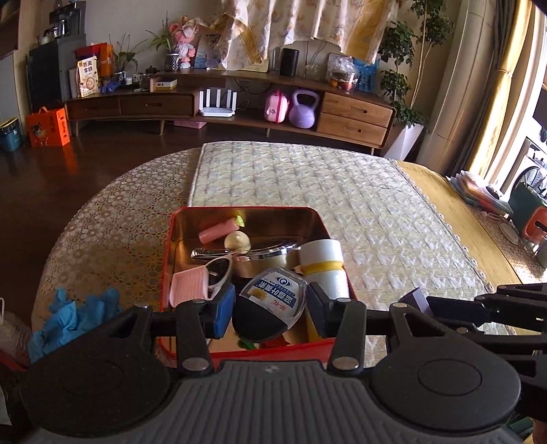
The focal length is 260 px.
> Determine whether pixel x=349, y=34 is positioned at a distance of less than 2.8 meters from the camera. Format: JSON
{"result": true}
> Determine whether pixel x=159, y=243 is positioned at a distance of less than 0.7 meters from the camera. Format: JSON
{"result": true}
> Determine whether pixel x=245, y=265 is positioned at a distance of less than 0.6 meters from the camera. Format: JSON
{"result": true}
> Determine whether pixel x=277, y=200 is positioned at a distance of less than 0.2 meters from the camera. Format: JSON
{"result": false}
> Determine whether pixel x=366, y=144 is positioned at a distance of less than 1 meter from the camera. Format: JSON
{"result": false}
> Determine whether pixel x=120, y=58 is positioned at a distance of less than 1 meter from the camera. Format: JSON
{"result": false}
